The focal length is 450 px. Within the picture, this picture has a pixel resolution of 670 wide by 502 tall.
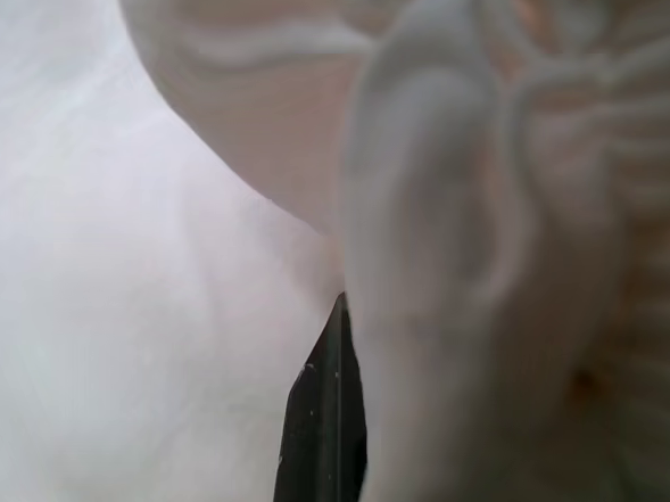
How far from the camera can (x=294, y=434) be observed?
0.209 feet

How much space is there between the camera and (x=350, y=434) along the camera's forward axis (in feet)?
0.204

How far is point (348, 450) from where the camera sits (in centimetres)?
6.0

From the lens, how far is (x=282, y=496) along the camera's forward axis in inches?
2.54

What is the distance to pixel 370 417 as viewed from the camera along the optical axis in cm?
6.5

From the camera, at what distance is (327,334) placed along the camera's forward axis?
7.6 cm
